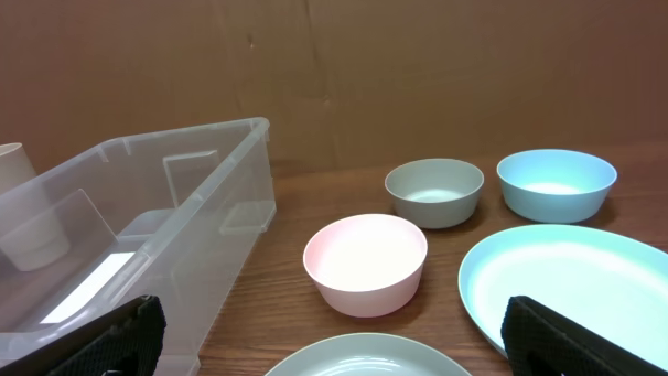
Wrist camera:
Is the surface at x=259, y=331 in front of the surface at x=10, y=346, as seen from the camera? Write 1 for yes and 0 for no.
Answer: 0
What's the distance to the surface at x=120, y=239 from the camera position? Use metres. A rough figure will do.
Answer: 0.49 meters
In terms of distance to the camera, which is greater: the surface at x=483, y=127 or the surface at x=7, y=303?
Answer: the surface at x=483, y=127
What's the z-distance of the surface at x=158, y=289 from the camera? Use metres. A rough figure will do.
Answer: 0.25 meters
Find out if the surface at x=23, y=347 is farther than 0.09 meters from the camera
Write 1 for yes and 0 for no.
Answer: 1
